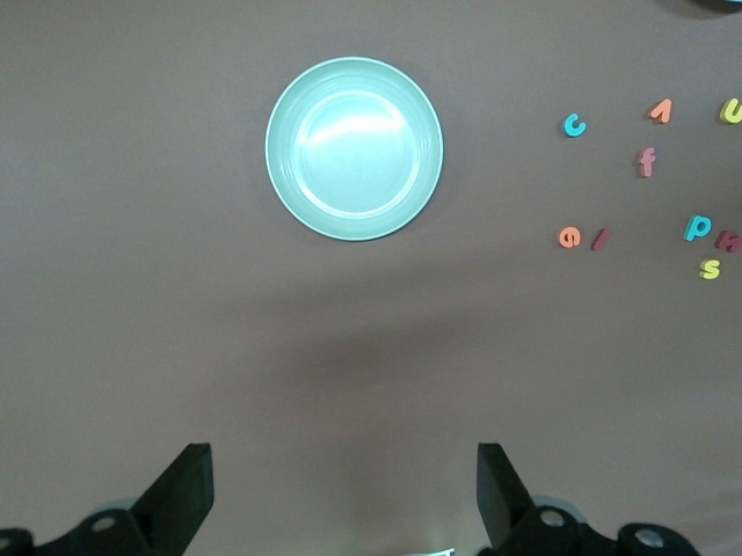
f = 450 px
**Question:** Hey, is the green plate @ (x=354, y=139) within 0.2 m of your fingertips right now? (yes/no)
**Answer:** No

